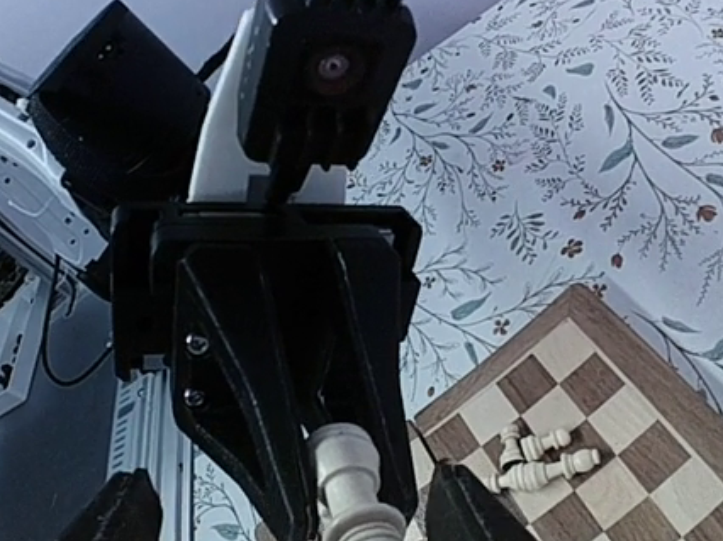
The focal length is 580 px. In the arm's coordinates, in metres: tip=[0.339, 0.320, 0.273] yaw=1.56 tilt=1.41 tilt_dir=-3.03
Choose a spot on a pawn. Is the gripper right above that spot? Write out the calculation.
Pawn: at (537, 443)
Going straight down, the gripper lands at: (324, 514)
Offset right in the image ≈ 0.005 m
Offset up in the image ≈ 0.098 m
Image right, in the arm's axes = (cos(yaw), sin(yaw)) = (cos(1.56), sin(1.56)) = (0.011, 1.000)
Image up, in the arm's axes = (-sin(yaw), cos(yaw)) = (-1.000, 0.011)
Move = offset right * image right + offset up * image up = 0.005 * (0.011, 1.000) + 0.098 * (-1.000, 0.011) = (-0.098, 0.006) m
Goal = tip + move = (0.339, 0.320) + (-0.098, 0.006) = (0.241, 0.326) m
Length of the move = sqrt((-0.098)^2 + 0.006^2) = 0.098 m
Lined up (within 0.02 m)? 0.098 >= 0.02, so no
